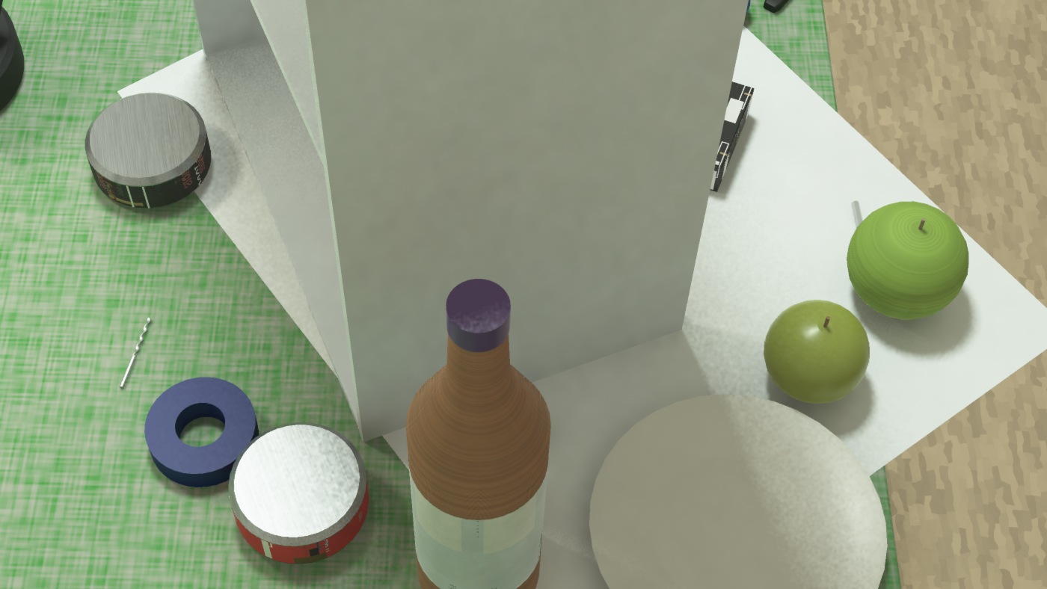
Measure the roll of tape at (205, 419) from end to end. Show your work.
True span ~ 7.3 cm
Opposite edges: (167, 477), (230, 382)
Span in pixels = sqrt((230 - 167)**2 + (477 - 382)**2) = 114 px
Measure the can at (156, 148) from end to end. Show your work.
True span ~ 8.3 cm
Opposite edges: (89, 165), (206, 136)
Span in pixels = sqrt((206 - 89)**2 + (165 - 136)**2) = 121 px
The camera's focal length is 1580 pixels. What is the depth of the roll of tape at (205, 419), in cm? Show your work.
Depth = focal length * true span / span in pixels = 1580 * 7.3 / 114 = 101.2 cm
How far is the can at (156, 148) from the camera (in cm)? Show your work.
Depth = focal length * true span / span in pixels = 1580 * 8.3 / 121 = 108.4 cm
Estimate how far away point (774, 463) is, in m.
1.02
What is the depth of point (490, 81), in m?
0.78
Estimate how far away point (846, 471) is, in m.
1.01
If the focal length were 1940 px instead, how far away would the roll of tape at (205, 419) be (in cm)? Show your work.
Depth = focal length * true span / span in pixels = 1940 * 7.3 / 114 = 124.2 cm
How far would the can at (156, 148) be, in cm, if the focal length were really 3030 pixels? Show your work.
Depth = focal length * true span / span in pixels = 3030 * 8.3 / 121 = 207.8 cm
